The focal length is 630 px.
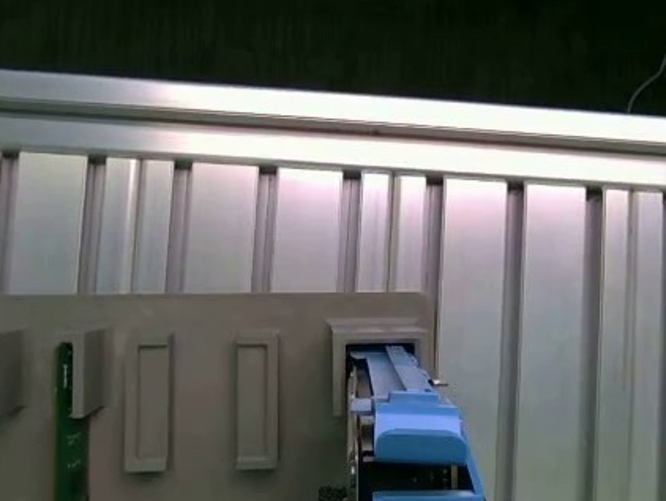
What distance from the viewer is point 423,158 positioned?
0.30m

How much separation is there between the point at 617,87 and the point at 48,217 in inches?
41.99

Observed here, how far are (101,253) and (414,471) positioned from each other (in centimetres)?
21.5

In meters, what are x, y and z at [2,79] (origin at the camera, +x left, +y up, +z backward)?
(0.152, 0.078, -0.292)

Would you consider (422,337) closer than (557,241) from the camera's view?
Yes

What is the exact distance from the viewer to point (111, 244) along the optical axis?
29.2 centimetres

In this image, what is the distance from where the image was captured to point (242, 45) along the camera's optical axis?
108.3 cm

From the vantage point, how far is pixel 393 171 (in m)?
0.30

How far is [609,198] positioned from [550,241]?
3.7cm

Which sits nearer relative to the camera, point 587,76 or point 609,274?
point 609,274

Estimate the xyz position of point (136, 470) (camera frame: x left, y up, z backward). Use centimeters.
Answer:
(8.4, -9.4, -27.3)

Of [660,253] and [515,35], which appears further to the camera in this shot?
[515,35]

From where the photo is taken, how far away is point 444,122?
0.29 meters

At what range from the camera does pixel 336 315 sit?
0.29 metres

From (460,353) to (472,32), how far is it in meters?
0.93

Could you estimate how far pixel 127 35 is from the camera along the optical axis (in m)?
1.08

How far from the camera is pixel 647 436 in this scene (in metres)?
0.29

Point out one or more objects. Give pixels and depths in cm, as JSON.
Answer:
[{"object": "stand", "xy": [182, 326], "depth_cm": 28.3}, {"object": "disk", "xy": [417, 498], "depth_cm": 11.0}]
